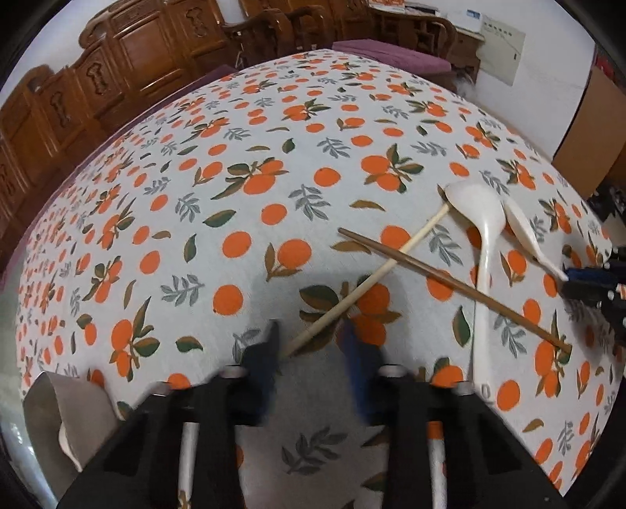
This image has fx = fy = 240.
<question>Distance, the spot at (270, 462) to the spot at (264, 380)? Answer in centimeters. Roughly is fine. Reply in plain English.</question>
<answer>Measured point to point, the spot at (270, 462) and the spot at (264, 380) are 6 centimeters apart.</answer>
<question>Compute the norm of the vector from the spot at (282, 95) to the spot at (493, 393). Answer in centimeters. Roughly is fine. Reply in plain English.</question>
<answer>The spot at (493, 393) lies at a distance from the spot at (282, 95) of about 39 centimeters.</answer>
<question>Would you say the spot at (270, 462) lies more than 20 centimeters from where the camera is? Answer yes or no.</question>
<answer>no</answer>
